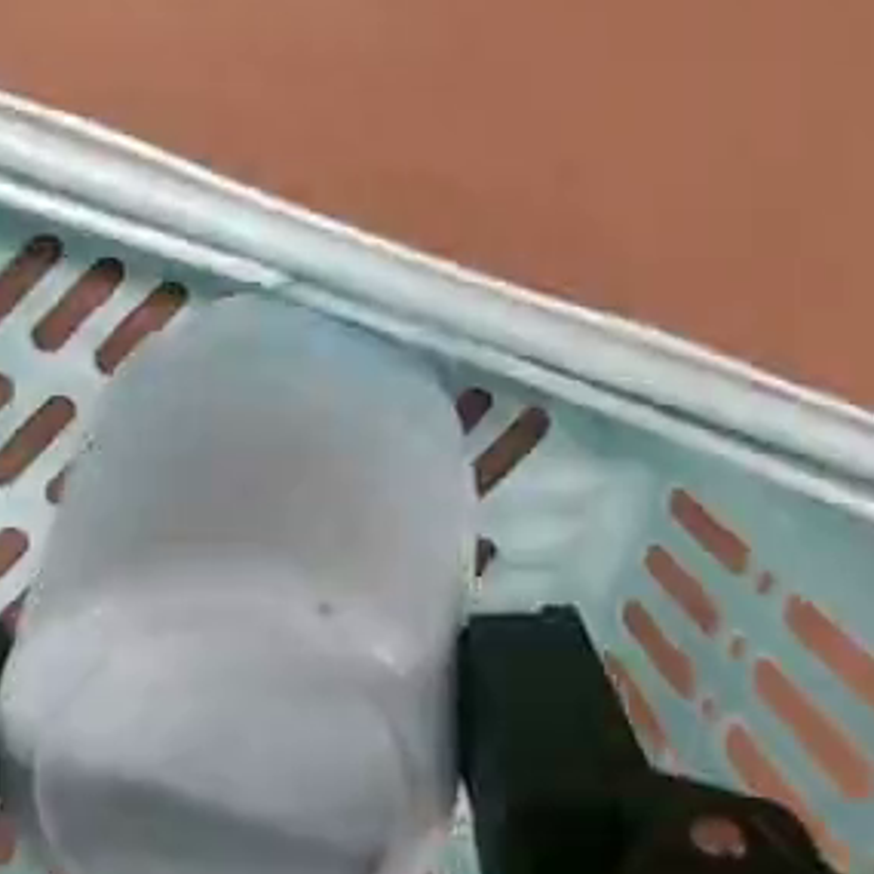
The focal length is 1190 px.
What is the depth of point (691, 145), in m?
0.33
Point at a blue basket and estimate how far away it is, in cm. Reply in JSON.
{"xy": [645, 354], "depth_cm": 18.5}
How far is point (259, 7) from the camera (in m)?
0.32
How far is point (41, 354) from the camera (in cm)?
33.1
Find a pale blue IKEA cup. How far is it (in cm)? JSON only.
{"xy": [228, 596], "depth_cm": 11.7}
